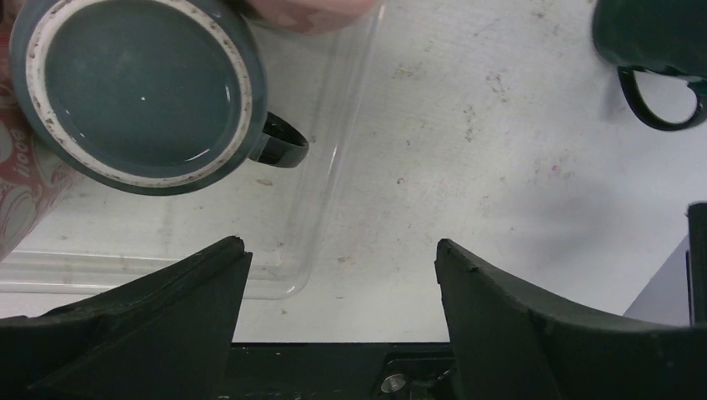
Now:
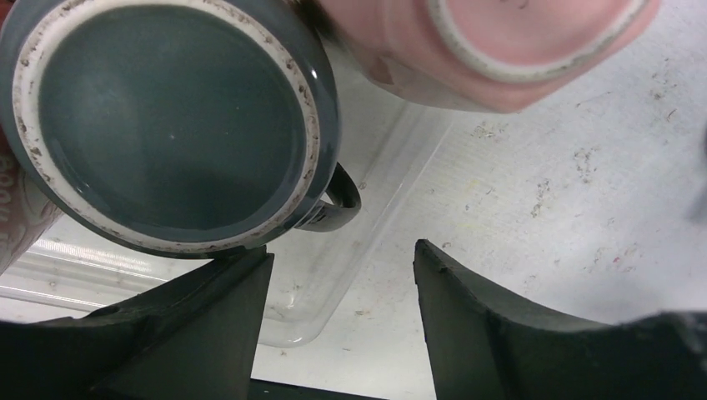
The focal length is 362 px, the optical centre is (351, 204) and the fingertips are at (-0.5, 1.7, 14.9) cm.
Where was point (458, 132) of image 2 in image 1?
[381, 77]
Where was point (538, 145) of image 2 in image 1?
[452, 76]
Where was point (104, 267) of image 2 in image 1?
[109, 255]
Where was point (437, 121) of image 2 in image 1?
[360, 71]
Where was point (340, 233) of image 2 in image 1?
[305, 185]
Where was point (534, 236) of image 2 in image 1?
[475, 158]
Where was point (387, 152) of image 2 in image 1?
[326, 107]
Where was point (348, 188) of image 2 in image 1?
[296, 137]
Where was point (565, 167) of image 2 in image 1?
[482, 91]
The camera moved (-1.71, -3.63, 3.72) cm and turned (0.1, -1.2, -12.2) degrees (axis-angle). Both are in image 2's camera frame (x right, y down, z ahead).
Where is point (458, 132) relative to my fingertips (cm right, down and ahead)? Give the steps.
Same point in image 1: (381, 77)
Lens distortion: small
Corrected for the turn = (381, 77) rotated by (-0.1, 1.2, 12.2) degrees = (415, 87)
Disparity in y = 87 − 132 = -45 px
Pixels from centre = 87 − 204 = -117 px
Depth = (focal length × move down − pixels from centre × move ahead) ÷ disparity = (362 × (-3.63) − (-117) × 3.72) ÷ (-45) = (-1314.06 − (-435.24)) ÷ (-45) = -878.82 ÷ (-45) = 19.5 cm
Right of the camera = (x − centre x) × depth ÷ focal length = (458 − 351) × 19.5 ÷ 362 = 5.8 cm
Down from the camera = (y − centre y) × depth ÷ focal length = (132 − 204) × 19.5 ÷ 362 = -3.9 cm
From the fingertips = (right, down, depth) − fingertips = (5.8, -3.9, 19.5) − (-0.5, 1.7, 14.9) = (6.3, -5.6, 4.6) cm
Between the fingers? no
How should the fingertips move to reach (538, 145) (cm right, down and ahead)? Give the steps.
Same point in image 1: (452, 76)
Lens distortion: small
Corrected for the turn = (452, 76) rotated by (-0.1, 1.2, 12.2) degrees = (485, 101)
Disparity in x = 485 − 538 = -53 px
Pixels from centre = 485 − 351 = 134 px
Depth = (focal length × move right − pixels from centre × move ahead) ÷ disparity = (362 × (-1.71) − 134 × 3.72) ÷ (-53) = (-619.02 − 498.48) ÷ (-53) = -1117.5 ÷ (-53) = 21.1 cm
Right of the camera = (x − centre x) × depth ÷ focal length = (538 − 351) × 21.1 ÷ 362 = 10.9 cm
Down from the camera = (y − centre y) × depth ÷ focal length = (145 − 204) × 21.1 ÷ 362 = -3.4 cm
From the fingertips = (right, down, depth) − fingertips = (10.9, -3.4, 21.1) − (-0.5, 1.7, 14.9) = (11.4, -5.1, 6.2) cm
Between the fingers? no
